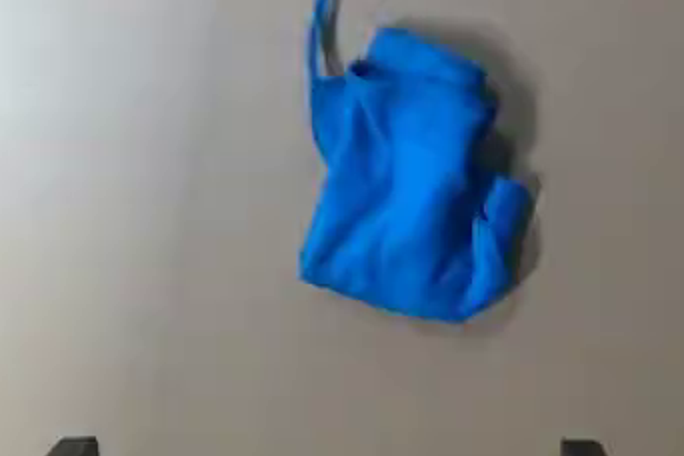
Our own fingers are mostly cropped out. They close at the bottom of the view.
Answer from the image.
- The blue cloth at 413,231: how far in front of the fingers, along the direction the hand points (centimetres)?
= 22.9
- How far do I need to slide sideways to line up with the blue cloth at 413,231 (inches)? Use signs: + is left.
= -1.0
